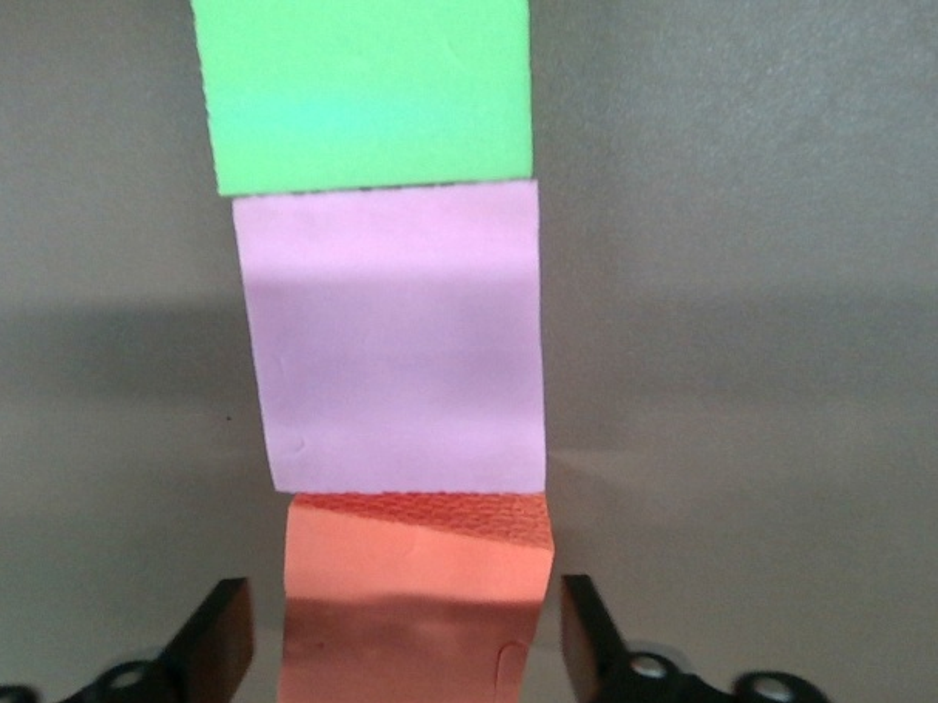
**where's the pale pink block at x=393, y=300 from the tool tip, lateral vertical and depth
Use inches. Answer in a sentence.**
Go 0.0 inches to the left, 3.1 inches up and 1.4 inches back.

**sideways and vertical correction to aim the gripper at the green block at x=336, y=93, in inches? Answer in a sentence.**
That's 0.4 inches to the left and 4.6 inches up.

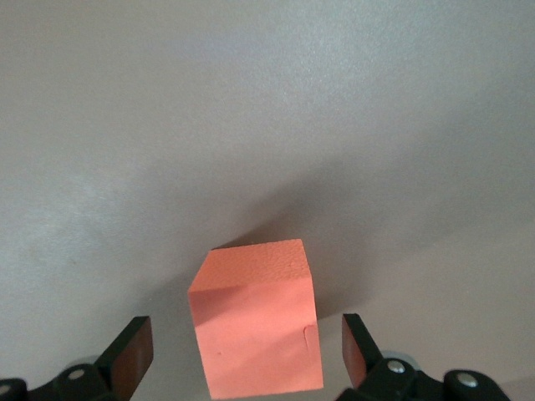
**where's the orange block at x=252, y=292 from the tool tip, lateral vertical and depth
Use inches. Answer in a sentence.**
Go 0.1 inches to the right, 0.8 inches up and 0.6 inches back.

